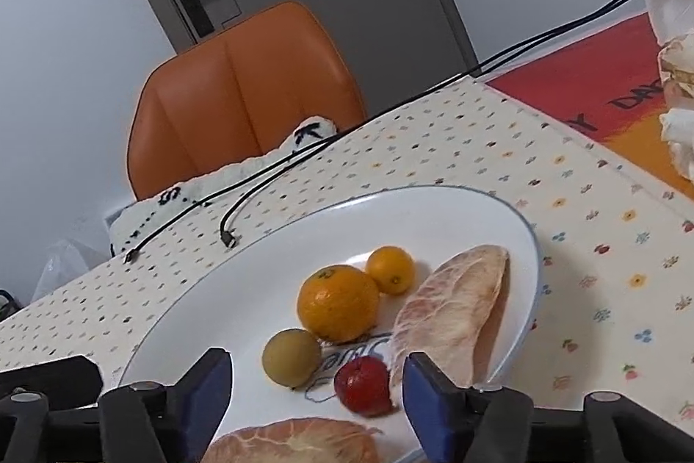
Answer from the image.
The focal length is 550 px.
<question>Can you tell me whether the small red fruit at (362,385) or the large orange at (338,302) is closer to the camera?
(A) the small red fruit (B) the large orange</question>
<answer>A</answer>
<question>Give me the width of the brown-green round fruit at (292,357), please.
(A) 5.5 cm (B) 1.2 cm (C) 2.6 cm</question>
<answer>C</answer>
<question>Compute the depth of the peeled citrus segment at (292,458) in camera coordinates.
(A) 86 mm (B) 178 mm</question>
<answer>B</answer>
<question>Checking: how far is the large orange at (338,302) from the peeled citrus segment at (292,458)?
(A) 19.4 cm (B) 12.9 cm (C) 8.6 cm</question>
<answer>C</answer>
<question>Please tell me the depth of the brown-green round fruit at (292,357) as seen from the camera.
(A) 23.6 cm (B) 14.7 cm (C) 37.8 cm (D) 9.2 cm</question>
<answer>A</answer>
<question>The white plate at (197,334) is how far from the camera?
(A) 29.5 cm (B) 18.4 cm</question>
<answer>A</answer>
